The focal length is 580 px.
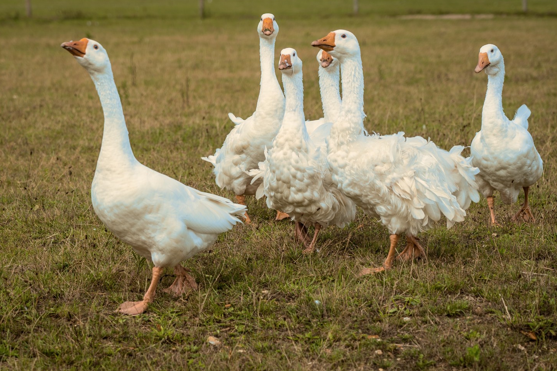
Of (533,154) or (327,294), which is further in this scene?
(533,154)

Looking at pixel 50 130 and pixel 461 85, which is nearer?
pixel 50 130

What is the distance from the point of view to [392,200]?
4.87 m

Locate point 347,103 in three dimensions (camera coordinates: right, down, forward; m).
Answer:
(0.60, -0.72, 5.09)

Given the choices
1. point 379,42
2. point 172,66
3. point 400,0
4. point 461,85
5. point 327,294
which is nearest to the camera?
point 327,294

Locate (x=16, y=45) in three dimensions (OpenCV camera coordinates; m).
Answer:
(-8.38, -4.49, 18.46)

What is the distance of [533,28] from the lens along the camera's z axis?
69.1ft

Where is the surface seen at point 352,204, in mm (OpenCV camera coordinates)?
(736, 189, 5716)

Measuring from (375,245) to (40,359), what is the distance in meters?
3.14

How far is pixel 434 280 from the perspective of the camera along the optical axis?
467cm

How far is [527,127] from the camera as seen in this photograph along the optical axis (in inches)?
254

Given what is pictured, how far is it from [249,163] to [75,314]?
8.68 ft

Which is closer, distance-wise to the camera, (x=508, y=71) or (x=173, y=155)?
(x=173, y=155)

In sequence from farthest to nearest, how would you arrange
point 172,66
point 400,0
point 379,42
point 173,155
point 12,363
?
point 400,0 > point 379,42 > point 172,66 > point 173,155 > point 12,363

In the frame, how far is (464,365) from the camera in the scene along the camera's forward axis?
3655 millimetres

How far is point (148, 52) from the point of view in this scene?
17118 mm

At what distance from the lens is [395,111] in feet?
34.0

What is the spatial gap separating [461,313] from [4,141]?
288 inches

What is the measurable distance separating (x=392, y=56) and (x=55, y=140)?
10320 mm

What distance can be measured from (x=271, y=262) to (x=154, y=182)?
1.36m

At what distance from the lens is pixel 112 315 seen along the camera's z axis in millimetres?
4285

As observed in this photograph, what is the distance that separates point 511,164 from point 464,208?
79 cm

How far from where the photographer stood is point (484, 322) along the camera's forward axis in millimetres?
4108
